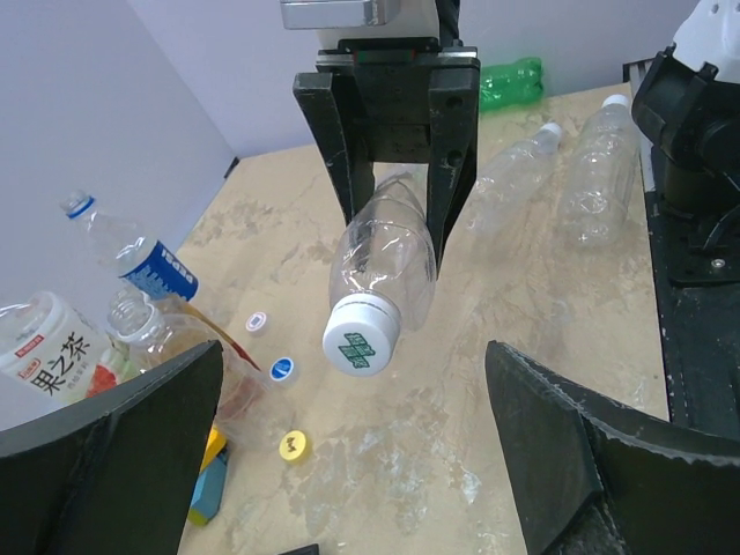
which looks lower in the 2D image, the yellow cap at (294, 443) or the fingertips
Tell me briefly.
In the 2D image, the yellow cap at (294, 443) appears lower than the fingertips.

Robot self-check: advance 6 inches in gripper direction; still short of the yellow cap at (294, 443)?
No

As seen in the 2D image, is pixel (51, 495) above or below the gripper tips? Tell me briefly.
Pixel (51, 495) appears below the gripper tips in the 2D image.

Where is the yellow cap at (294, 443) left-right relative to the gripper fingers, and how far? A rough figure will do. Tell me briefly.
3 inches left, more or less.

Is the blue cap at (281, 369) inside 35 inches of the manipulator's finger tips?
Yes

